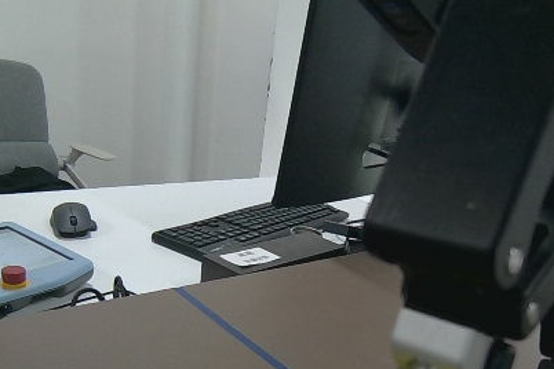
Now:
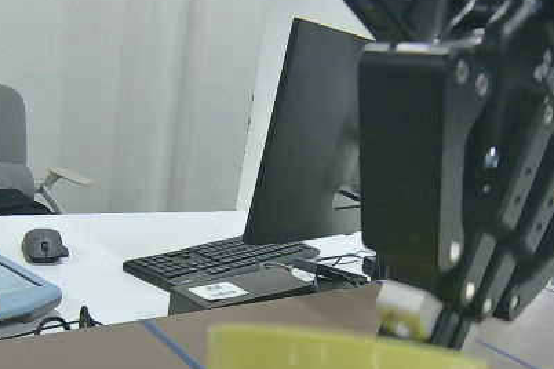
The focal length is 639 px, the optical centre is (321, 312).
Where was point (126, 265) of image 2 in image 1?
[155, 235]
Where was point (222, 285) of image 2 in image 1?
[253, 251]
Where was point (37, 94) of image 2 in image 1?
[55, 70]
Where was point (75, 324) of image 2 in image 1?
[109, 295]
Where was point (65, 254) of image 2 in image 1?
[94, 227]
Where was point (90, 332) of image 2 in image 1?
[125, 302]
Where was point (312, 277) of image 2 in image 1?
[343, 240]
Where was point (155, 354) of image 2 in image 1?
[191, 321]
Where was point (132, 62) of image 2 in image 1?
[148, 32]
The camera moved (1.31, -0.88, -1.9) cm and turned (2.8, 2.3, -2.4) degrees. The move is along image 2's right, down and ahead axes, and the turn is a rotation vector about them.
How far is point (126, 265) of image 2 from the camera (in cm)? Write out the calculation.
Same point in image 1: (155, 235)
Lens distortion: small
Without the rotation = (155, 235) rotated by (-2.8, -2.3, 2.4) degrees = (131, 258)
Shift in y = 258 - 265 = -7 px, too small to triangulate
Depth ≈ 106.9 cm
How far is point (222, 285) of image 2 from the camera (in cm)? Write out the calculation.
Same point in image 1: (253, 251)
Lens distortion: small
Without the rotation = (253, 251) rotated by (-2.8, -2.3, 2.4) degrees = (229, 279)
Shift in x = 229 - 222 = 7 px, too small to triangulate
Depth ≈ 93.2 cm
